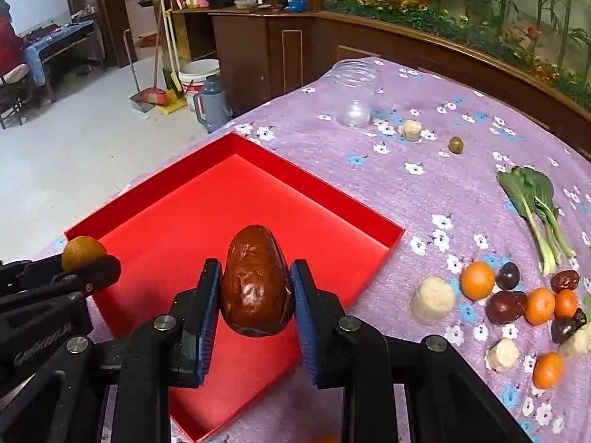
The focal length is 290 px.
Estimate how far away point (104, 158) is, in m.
1.77
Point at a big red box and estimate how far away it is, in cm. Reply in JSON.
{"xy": [305, 215], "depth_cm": 29.5}
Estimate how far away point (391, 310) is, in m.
0.21
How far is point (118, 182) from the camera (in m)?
1.58
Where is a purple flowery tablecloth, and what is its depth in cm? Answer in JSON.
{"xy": [472, 196], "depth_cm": 29.1}
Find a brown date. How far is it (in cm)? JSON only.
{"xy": [256, 280], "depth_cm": 9.9}
